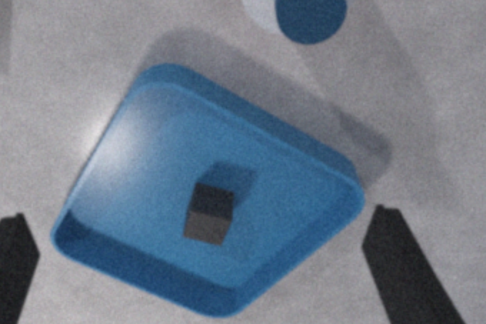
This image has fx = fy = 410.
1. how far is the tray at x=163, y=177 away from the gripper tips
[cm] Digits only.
35.1
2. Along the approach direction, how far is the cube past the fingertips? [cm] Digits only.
20.1
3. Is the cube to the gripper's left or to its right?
right
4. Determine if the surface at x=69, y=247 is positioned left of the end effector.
Yes
